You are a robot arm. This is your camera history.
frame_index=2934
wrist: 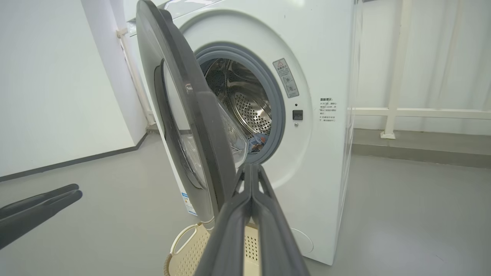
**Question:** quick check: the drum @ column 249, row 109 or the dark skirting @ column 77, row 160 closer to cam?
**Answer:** drum

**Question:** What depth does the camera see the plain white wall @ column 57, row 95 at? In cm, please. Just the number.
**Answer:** 133.8

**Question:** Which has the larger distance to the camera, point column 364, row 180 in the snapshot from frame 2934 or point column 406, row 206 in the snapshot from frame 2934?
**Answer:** point column 364, row 180 in the snapshot from frame 2934

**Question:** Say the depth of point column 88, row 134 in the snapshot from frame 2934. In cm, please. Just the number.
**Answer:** 146.7

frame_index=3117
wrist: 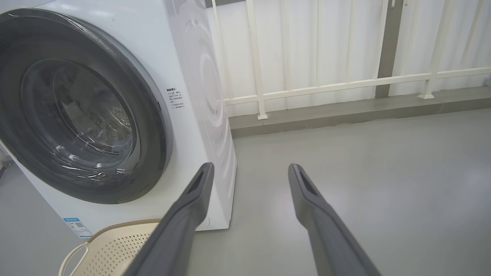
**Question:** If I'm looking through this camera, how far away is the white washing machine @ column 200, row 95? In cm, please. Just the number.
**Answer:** 47.2

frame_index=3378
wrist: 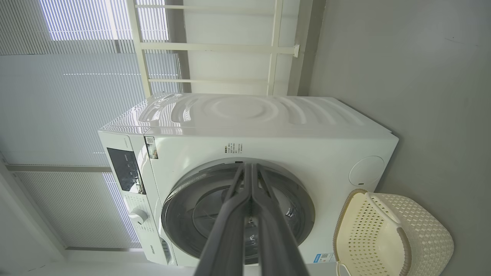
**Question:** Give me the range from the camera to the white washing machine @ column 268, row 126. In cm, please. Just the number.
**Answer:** 50.7

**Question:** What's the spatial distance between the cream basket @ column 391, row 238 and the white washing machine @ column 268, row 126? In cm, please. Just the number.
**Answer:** 48.0

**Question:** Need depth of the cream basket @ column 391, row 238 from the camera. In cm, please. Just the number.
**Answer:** 52.4

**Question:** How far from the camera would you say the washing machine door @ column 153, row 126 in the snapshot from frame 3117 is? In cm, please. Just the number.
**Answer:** 39.9

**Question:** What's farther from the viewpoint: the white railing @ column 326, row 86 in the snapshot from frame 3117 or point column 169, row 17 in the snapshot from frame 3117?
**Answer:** white railing @ column 326, row 86 in the snapshot from frame 3117

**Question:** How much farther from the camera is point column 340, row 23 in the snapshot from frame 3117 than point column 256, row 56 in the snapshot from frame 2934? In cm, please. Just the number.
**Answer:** 65.0

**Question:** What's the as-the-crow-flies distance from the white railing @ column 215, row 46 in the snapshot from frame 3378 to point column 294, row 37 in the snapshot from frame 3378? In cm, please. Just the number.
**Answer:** 47.6

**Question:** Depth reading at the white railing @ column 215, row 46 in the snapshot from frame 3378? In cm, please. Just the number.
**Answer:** 101.8

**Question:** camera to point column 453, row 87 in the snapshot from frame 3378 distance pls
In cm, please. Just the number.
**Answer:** 36.2

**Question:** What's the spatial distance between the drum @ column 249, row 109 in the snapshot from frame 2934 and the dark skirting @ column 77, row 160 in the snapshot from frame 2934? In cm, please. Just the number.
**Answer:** 159.6

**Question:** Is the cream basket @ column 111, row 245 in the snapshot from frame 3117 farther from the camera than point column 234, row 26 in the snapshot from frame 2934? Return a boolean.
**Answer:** True

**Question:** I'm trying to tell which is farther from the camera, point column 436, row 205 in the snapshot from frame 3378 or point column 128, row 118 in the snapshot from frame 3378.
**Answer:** point column 128, row 118 in the snapshot from frame 3378

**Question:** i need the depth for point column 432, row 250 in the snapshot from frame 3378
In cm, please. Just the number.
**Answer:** 32.5

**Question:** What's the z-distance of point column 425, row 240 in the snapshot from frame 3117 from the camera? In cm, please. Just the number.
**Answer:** 47.9

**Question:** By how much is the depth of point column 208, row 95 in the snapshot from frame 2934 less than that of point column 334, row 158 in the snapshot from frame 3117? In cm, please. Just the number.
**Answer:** 67.6

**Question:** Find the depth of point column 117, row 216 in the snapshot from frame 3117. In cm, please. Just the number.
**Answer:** 57.7

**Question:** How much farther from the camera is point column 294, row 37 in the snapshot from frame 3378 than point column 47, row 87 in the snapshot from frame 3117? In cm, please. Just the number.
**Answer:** 65.8

